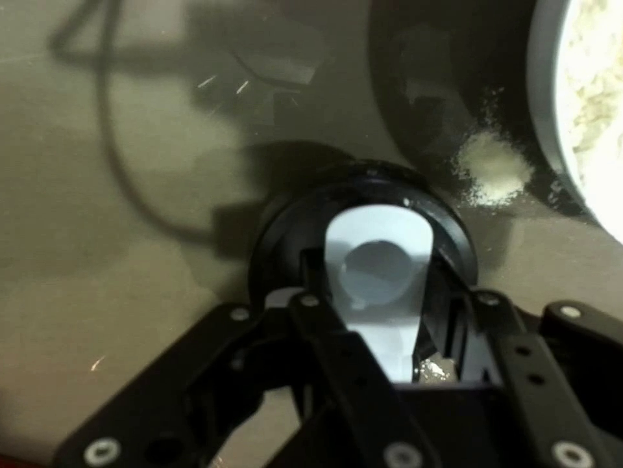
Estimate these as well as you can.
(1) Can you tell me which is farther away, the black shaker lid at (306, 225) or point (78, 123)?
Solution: point (78, 123)
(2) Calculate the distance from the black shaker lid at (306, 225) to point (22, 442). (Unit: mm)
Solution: roughly 298 mm
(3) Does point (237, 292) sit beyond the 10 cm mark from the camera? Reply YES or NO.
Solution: YES
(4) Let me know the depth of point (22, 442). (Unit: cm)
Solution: roughly 33 cm
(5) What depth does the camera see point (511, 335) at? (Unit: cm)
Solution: roughly 11 cm
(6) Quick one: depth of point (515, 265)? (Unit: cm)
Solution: roughly 26 cm
